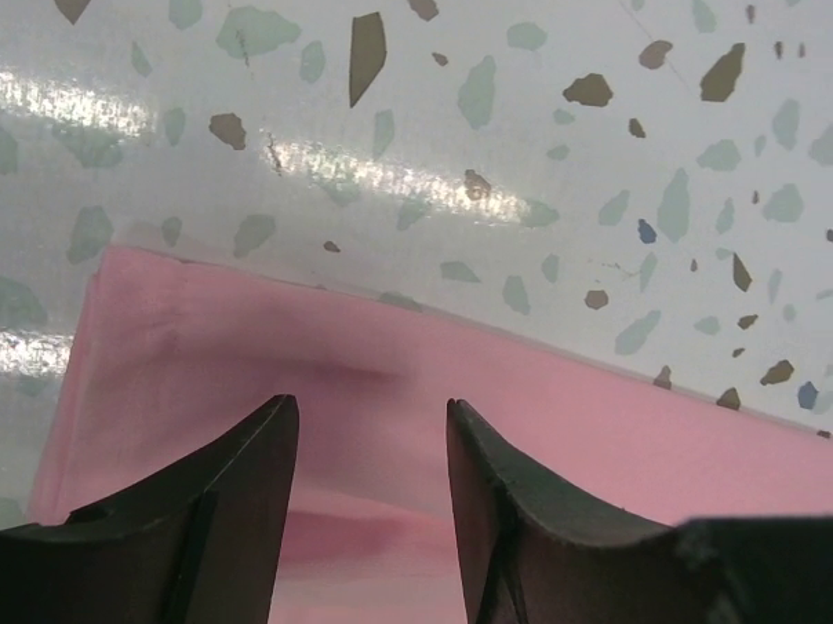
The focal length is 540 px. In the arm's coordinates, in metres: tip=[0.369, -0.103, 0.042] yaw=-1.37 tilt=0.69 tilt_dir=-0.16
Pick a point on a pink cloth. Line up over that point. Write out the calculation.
Pink cloth: at (185, 343)
Where the gripper would land: (347, 375)
Gap right in the image: about -0.049 m
Gap up in the image: about 0.014 m
Image right, in the arm's axes = (cos(yaw), sin(yaw)) = (cos(-1.37), sin(-1.37)) = (0.199, -0.980)
Image up, in the arm's axes = (-sin(yaw), cos(yaw)) = (0.980, 0.199)
Move = gap right * image right + gap up * image up = -0.049 * (0.199, -0.980) + 0.014 * (0.980, 0.199) = (0.004, 0.051) m
Goal = tip + move = (0.369, -0.103) + (0.004, 0.051) = (0.373, -0.052) m
Length of the move = sqrt(0.004^2 + 0.051^2) = 0.051 m
Lined up already (within 0.02 m)? 0.051 >= 0.02, so no
